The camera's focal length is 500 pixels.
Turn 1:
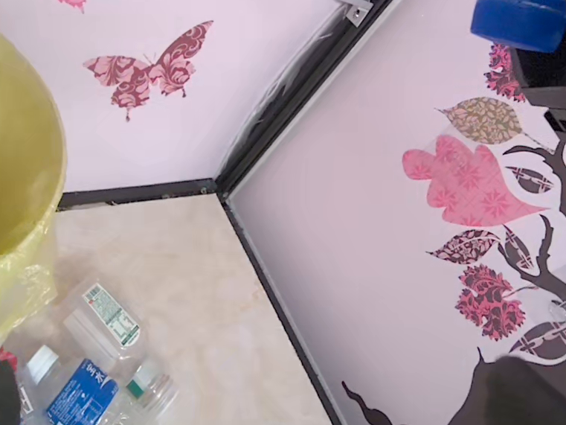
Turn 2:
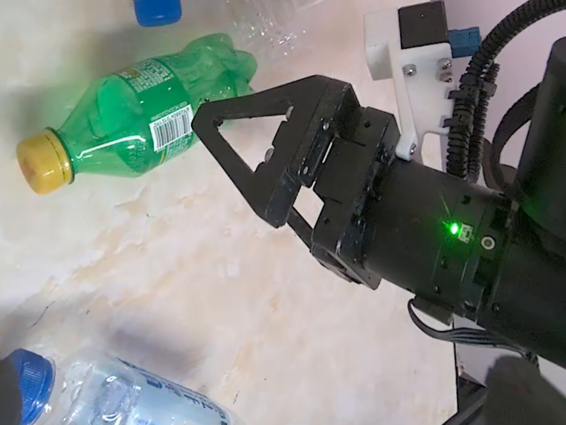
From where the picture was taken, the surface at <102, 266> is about 13.1 inches away.
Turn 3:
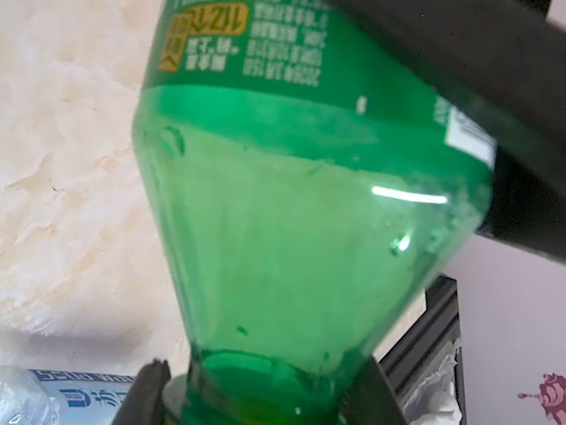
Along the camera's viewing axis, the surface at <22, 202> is 10.2 inches out.
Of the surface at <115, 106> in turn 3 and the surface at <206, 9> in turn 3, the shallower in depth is the surface at <206, 9> in turn 3.
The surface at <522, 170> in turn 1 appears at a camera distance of 25.6 inches.
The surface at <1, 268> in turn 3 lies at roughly 10.1 inches from the camera.
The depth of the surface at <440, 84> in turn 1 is 27.5 inches.
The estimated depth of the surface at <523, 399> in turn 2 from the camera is 3.5 inches.
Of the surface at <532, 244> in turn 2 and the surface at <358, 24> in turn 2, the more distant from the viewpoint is the surface at <358, 24> in turn 2.
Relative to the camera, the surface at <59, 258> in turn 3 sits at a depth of 11.0 inches.
